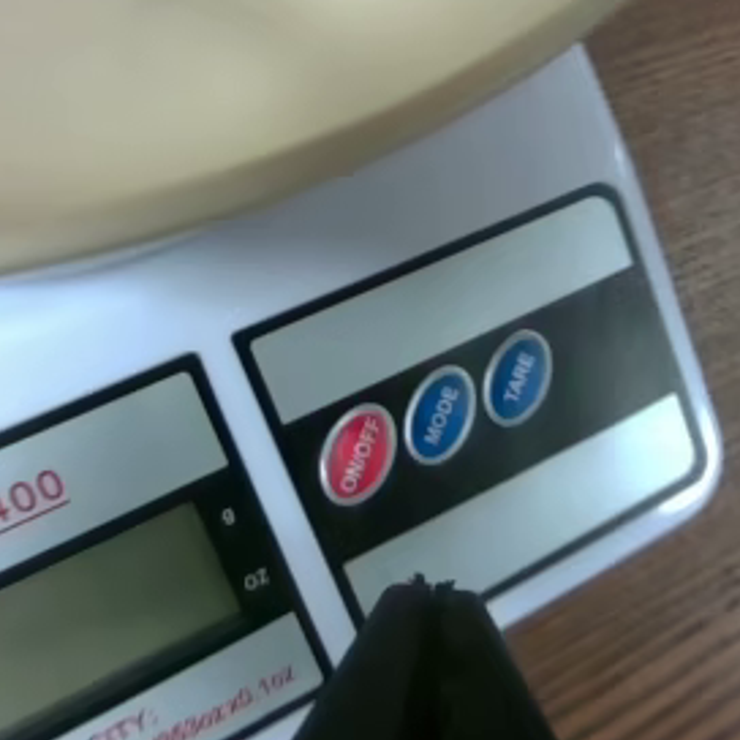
What does the red button measure across? (in cm) Round it. -> 1 centimetre wide.
Measure the red button located at column 360, row 450 to the white scale located at column 1, row 523, straight line. (in cm) Round it. -> Estimated: 5 centimetres.
